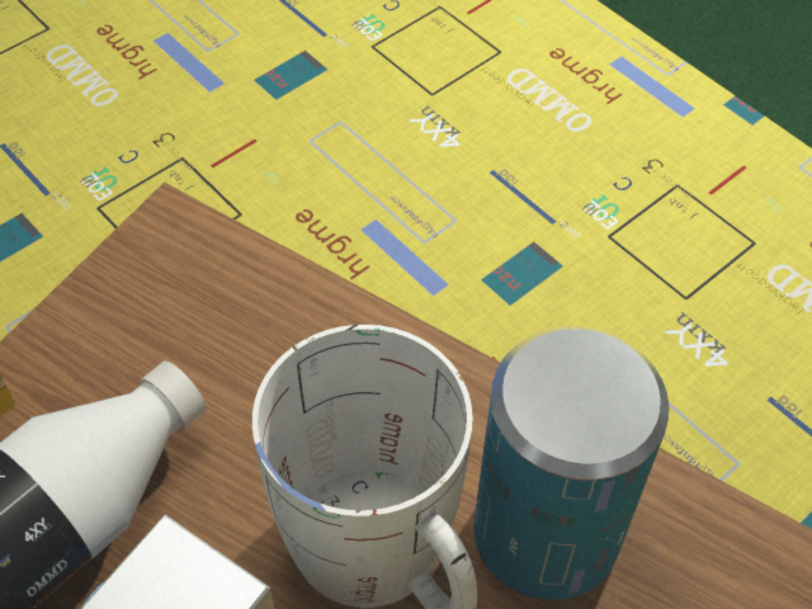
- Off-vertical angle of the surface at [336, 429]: 5 deg
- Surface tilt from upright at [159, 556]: 90 deg
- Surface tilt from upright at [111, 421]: 64 deg
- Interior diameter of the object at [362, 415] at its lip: 7.9cm
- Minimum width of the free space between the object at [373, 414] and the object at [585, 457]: 0.6cm
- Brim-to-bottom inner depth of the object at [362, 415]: 10.6cm
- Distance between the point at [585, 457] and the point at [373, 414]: 12.5cm
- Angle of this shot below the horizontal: 54 deg
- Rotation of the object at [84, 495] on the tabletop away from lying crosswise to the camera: 48 deg
